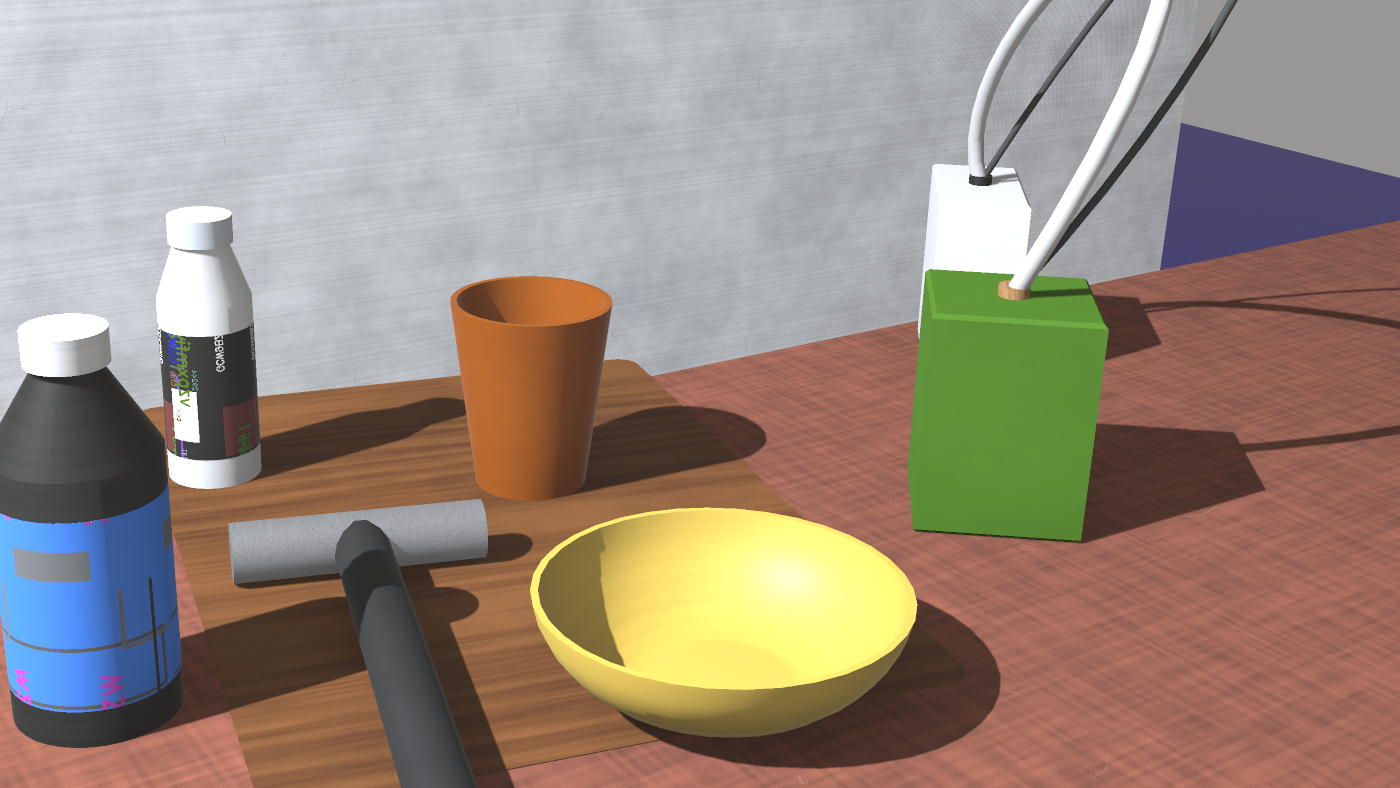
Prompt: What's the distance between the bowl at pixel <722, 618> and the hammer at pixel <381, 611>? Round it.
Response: 14 centimetres

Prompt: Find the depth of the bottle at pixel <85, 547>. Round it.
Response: 61 centimetres

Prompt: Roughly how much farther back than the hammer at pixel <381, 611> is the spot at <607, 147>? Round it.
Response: 69 centimetres

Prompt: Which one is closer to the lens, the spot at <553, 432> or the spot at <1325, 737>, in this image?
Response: The spot at <1325, 737>

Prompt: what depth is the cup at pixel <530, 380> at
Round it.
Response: 81 centimetres

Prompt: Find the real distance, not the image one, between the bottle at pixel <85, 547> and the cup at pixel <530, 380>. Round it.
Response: 26 centimetres

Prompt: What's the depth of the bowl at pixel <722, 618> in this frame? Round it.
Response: 73 centimetres

